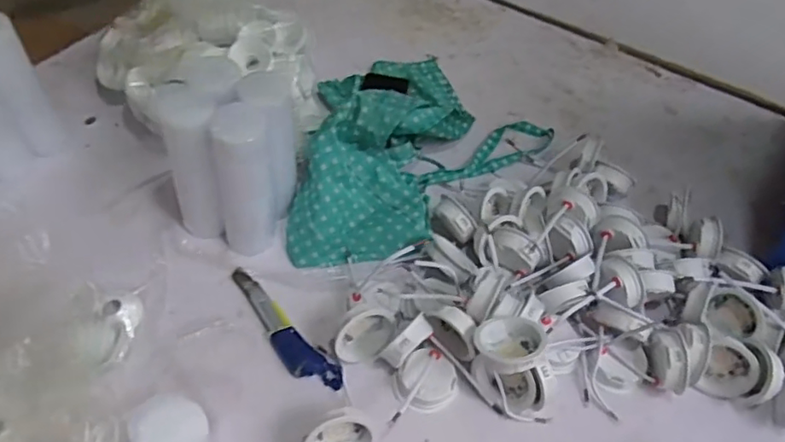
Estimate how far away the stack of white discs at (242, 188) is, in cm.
71.1
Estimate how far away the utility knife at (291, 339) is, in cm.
69.4
